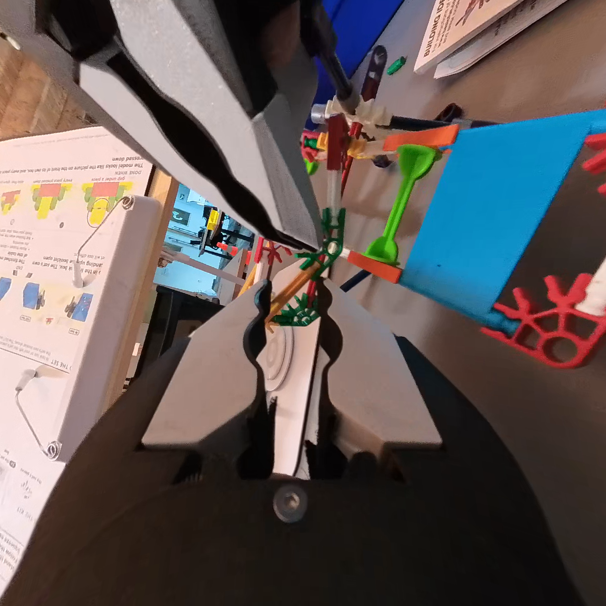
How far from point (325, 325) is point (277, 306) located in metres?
0.039

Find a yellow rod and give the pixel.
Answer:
(285,299)

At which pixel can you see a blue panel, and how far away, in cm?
[493, 212], 8.8 cm

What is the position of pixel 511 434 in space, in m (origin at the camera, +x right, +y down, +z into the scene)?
(0.079, 0.050, 0.107)

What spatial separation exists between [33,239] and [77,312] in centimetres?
11.8

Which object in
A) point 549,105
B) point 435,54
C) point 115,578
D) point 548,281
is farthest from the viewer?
point 435,54

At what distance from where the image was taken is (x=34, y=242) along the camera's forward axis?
27.9 centimetres

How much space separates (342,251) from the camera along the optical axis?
0.138 m

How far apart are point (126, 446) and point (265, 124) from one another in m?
0.090

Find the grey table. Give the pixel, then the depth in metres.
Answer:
[556, 434], 0.096 metres

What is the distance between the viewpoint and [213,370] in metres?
0.080

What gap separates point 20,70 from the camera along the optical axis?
11.478 ft

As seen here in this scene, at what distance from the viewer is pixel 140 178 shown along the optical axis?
24.5 centimetres

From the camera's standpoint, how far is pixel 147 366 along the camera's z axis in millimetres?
1135

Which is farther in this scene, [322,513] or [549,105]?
[549,105]

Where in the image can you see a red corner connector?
(554, 337)

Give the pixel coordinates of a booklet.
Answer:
(482, 18)

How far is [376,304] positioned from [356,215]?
0.314 ft

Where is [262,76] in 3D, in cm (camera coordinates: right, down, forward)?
(-1.1, -6.0, 7.6)

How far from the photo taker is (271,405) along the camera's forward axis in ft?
0.979

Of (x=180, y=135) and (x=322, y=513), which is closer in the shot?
(x=322, y=513)

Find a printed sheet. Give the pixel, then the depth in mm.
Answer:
(34, 230), 283 mm

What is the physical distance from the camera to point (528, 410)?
104mm
